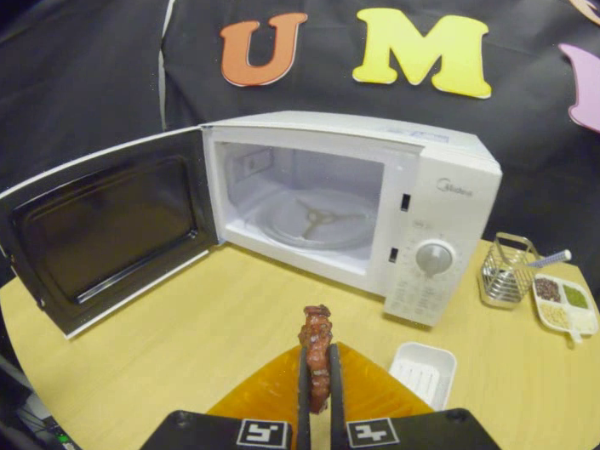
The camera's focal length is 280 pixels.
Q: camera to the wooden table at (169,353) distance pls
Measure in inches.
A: around 11.5 in
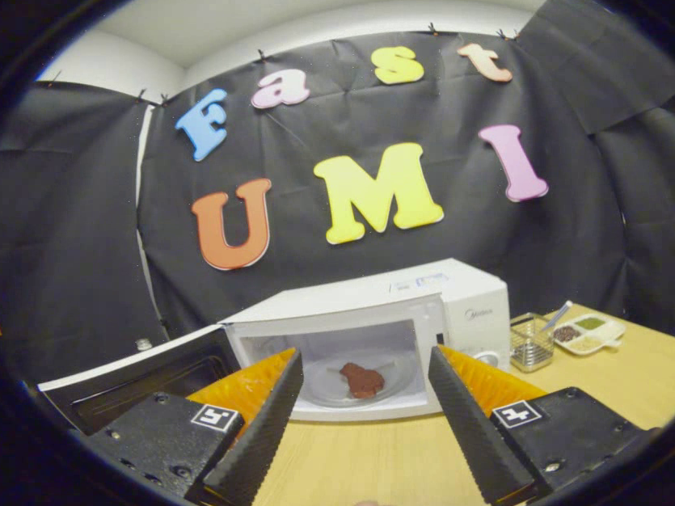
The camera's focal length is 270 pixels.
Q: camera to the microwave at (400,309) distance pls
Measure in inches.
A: around 13.1 in
